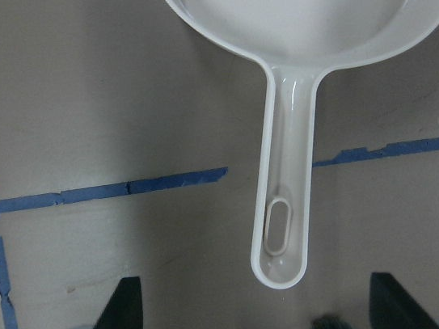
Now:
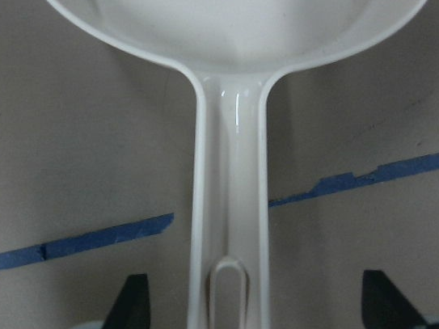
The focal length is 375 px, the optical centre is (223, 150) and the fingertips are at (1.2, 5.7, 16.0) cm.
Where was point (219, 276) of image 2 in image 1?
[273, 208]
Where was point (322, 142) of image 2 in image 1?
[346, 122]
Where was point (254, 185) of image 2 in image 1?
[303, 148]
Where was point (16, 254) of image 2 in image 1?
[107, 188]
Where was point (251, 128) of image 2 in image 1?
[303, 108]
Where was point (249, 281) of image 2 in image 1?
[294, 214]
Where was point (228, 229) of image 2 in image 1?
[280, 178]
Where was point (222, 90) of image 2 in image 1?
[284, 77]
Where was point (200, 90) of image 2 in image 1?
[272, 77]
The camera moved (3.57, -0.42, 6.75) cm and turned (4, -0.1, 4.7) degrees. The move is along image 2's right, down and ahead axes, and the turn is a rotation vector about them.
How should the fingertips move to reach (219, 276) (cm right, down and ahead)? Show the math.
Match in image 1: (273, 208)
Lens distortion: small
Corrected for the turn = (273, 208) rotated by (-4, 0.1, -4.7) degrees = (280, 231)
Shift in x = 280 - 219 = 61 px
Pixels from centre = 280 - 223 = 57 px
Depth = (focal length · move right - pixels from centre · move ahead) / shift = (375 · 3.57 - 57 · 6.75) / 61 = (1338.75 - 384.75) / 61 = 954 / 61 = 15.6 cm
Right of the camera = (x - centre x) · depth / focal length = (219 - 223) · 15.6 / 375 = -0.2 cm
Down from the camera = (y - centre y) · depth / focal length = (276 - 150) · 15.6 / 375 = 5.2 cm
Offset = (right, down, depth) - fingertips = (-0.2, 5.2, 15.6) - (1.2, 5.7, 16.0) = (-1.4, -0.5, -0.4) cm
Between the fingers? yes
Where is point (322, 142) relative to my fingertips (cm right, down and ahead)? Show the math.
Match in image 1: (346, 122)
Lens distortion: small
Corrected for the turn = (346, 122) rotated by (-4, 0.1, -4.7) degrees = (345, 138)
Shift in x = 345 - 322 = 23 px
Pixels from centre = 345 - 223 = 122 px
Depth = (focal length · move right - pixels from centre · move ahead) / shift = (375 · 3.57 - 122 · 6.75) / 23 = (1338.75 - 823.5) / 23 = 515.25 / 23 = 22.4 cm
Right of the camera = (x - centre x) · depth / focal length = (322 - 223) · 22.4 / 375 = 5.9 cm
Down from the camera = (y - centre y) · depth / focal length = (142 - 150) · 22.4 / 375 = -0.5 cm
Offset = (right, down, depth) - fingertips = (5.9, -0.5, 22.4) - (1.2, 5.7, 16.0) = (4.7, -6.2, 6.4) cm
Between the fingers? no
